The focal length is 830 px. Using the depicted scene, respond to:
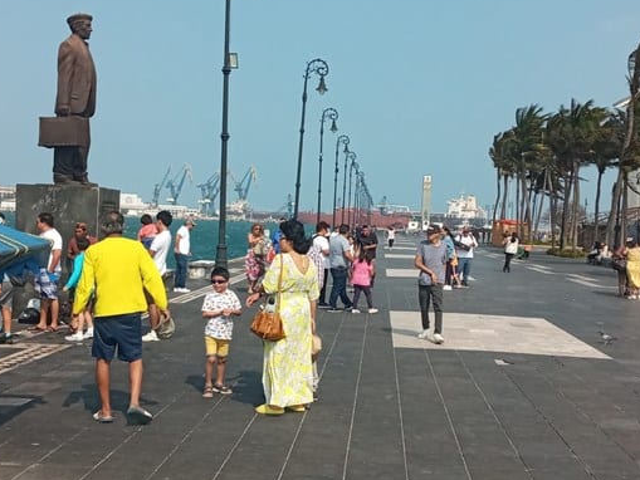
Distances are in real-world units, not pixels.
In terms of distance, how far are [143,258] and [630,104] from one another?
38287 millimetres

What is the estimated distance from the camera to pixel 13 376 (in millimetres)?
8528

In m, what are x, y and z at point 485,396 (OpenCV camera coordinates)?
(1.66, 1.56, 8.31)

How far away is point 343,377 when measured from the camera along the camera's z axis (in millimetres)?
9103

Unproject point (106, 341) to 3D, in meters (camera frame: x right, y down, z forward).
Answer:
(-1.74, 0.82, 6.80)

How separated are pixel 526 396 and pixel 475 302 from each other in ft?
32.2

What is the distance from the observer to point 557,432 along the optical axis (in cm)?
693

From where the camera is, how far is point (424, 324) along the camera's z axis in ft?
39.5

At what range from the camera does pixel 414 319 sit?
1454 cm

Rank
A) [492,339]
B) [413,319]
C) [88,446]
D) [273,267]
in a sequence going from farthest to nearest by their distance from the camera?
[413,319], [492,339], [273,267], [88,446]

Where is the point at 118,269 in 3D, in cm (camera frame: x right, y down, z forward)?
(-165, 24, 683)

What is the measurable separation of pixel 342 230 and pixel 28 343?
7158 millimetres

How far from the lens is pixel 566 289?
23446 mm

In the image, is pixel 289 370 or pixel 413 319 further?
pixel 413 319

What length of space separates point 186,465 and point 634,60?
37.9 m

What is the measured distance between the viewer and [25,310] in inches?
479

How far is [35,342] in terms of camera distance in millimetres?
10711

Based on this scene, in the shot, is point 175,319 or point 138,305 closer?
point 138,305

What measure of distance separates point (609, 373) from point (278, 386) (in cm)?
467

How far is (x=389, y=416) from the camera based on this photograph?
7307 mm

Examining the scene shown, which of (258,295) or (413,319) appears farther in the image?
(413,319)

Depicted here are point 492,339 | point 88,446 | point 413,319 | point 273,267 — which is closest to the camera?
point 88,446

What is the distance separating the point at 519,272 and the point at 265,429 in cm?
2641
